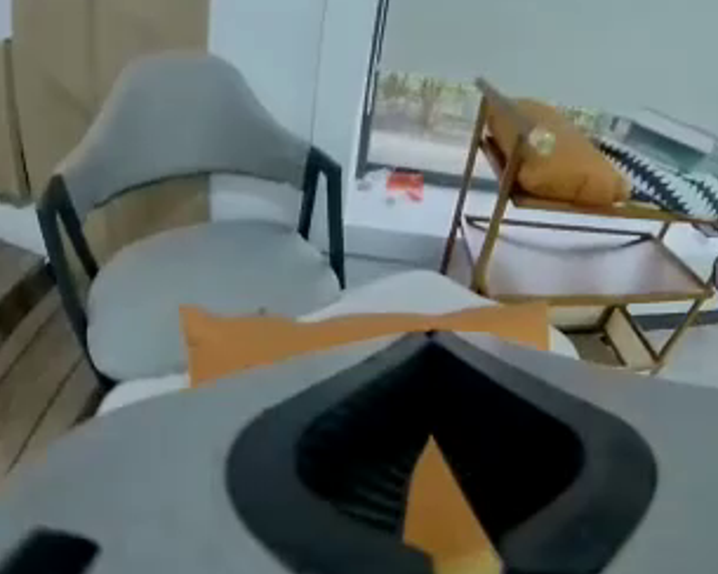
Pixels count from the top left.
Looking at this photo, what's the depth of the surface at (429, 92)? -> 93.7 centimetres
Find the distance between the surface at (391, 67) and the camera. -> 80.7 centimetres
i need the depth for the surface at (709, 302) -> 108.2 centimetres
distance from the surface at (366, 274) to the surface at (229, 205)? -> 41.4 centimetres
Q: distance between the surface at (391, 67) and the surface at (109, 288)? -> 81.5 centimetres
